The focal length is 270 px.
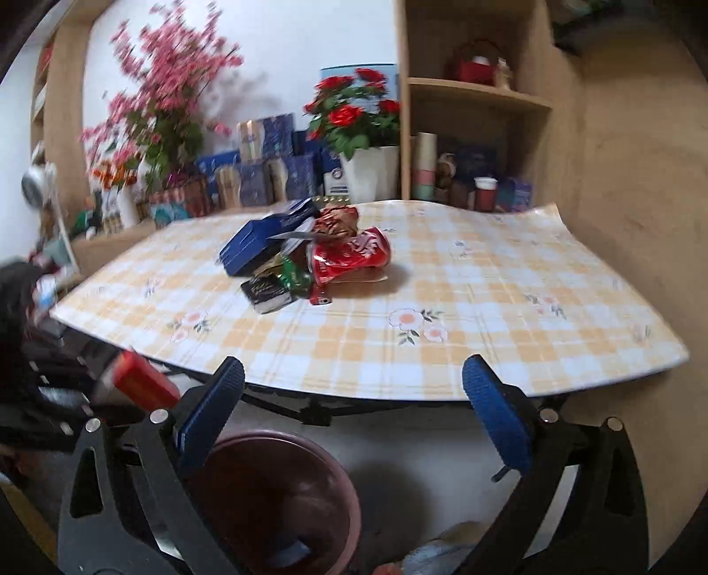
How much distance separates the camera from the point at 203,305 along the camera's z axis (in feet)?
1.10

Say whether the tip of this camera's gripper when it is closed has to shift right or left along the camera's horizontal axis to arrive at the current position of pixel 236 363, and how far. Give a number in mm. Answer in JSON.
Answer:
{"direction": "left", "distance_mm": 49}

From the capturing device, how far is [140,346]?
260 mm

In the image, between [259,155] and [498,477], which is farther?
[259,155]

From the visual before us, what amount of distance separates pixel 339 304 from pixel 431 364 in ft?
0.45

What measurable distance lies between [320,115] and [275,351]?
2.158ft

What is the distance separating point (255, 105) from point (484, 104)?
89.8 centimetres

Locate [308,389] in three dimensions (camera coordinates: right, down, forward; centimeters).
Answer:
(-4.0, 9.1, 22.2)

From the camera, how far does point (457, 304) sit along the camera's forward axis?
0.32 meters

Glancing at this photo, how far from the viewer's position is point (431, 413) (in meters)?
0.70

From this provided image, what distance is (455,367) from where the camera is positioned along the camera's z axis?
23.3 centimetres

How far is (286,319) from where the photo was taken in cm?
30.8

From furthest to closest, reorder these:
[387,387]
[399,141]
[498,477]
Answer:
[399,141]
[498,477]
[387,387]

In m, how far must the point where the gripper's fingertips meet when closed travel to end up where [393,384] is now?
0.11

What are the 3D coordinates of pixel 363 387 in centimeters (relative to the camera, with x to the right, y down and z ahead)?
(0.7, 8.9, 22.3)

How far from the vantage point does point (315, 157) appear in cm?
89.1

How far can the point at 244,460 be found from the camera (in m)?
0.34

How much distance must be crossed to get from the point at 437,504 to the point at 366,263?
1.932 feet

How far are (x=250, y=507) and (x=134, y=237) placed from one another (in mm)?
1102

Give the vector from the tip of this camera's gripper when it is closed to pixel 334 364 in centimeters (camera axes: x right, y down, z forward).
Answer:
(-2.0, 3.9, 11.8)

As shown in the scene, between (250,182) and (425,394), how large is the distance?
92.9 centimetres

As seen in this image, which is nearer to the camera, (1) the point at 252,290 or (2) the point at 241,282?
(1) the point at 252,290

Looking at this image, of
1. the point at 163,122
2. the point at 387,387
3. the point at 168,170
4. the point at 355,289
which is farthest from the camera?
the point at 168,170

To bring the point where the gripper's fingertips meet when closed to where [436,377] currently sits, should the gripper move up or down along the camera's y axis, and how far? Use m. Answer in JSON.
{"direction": "down", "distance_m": 0.047}

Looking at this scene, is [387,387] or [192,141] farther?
[192,141]

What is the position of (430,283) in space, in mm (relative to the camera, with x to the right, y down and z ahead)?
(104, 0, 363)

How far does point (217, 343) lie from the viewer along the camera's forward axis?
0.27m
